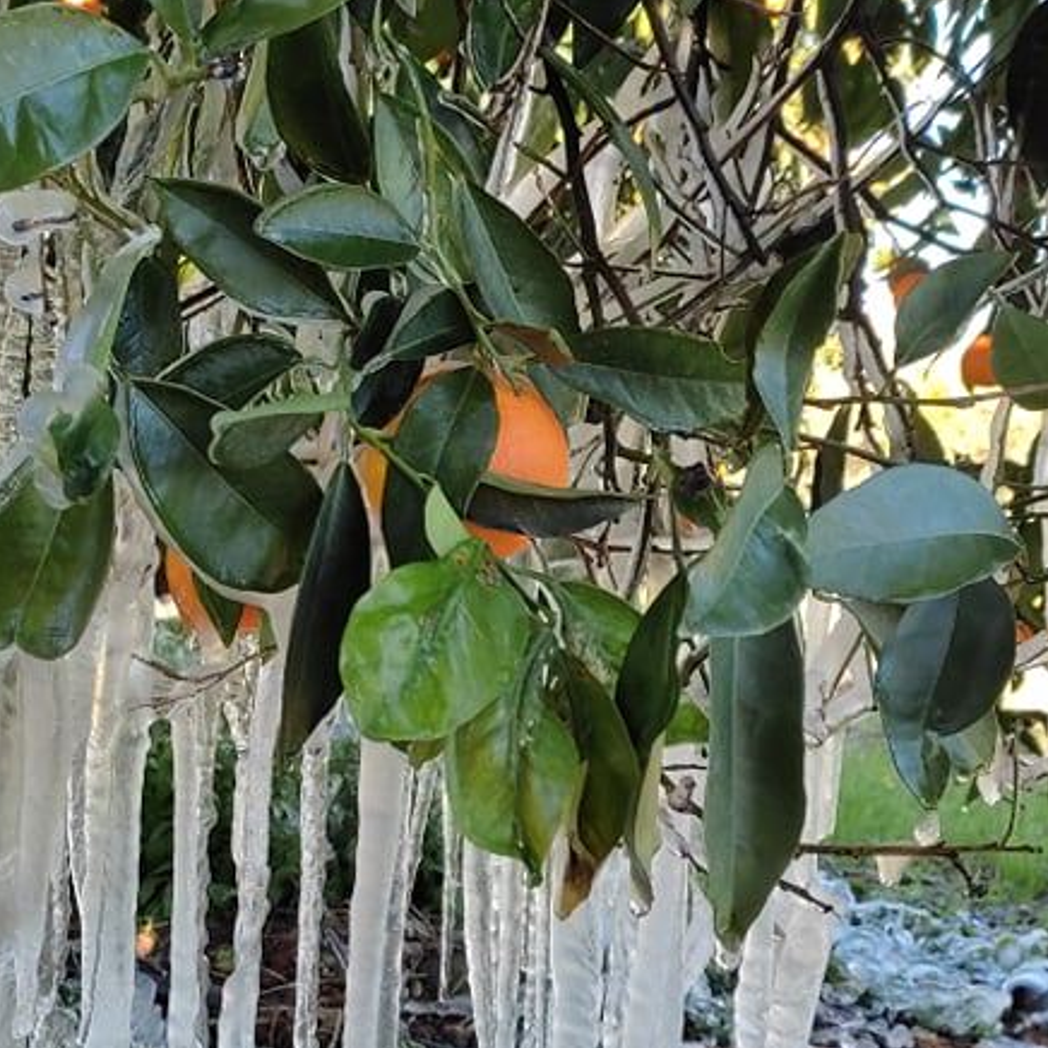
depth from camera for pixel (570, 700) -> 51.6 centimeters
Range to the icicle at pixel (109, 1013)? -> 77.4 centimeters
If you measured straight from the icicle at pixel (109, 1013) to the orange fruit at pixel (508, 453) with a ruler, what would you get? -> 29.6 centimeters
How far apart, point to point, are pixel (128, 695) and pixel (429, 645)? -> 26.0 centimeters
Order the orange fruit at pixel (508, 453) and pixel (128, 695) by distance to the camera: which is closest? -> The orange fruit at pixel (508, 453)
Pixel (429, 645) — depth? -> 47.1 centimeters
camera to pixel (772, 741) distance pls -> 53.3 centimeters
